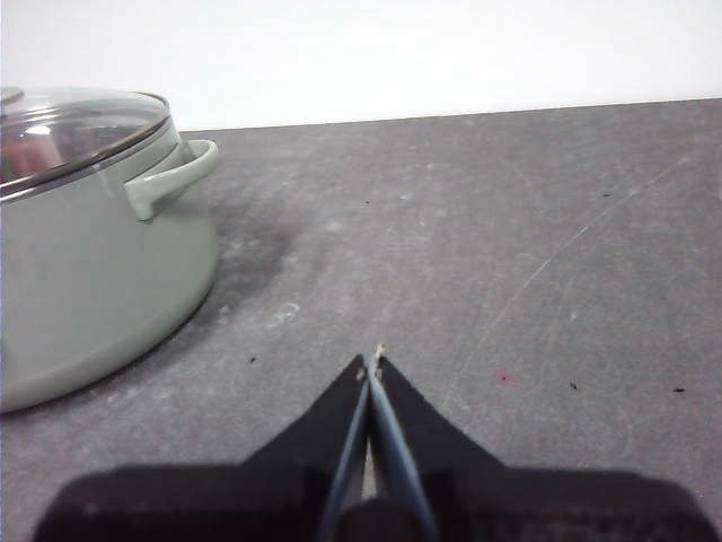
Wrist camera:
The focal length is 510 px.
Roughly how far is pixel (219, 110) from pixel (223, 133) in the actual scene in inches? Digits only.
1.9

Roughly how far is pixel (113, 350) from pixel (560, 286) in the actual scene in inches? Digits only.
11.7

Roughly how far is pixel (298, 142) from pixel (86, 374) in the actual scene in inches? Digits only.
19.1

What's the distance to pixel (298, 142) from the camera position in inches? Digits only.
28.3

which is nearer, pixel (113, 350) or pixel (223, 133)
pixel (113, 350)

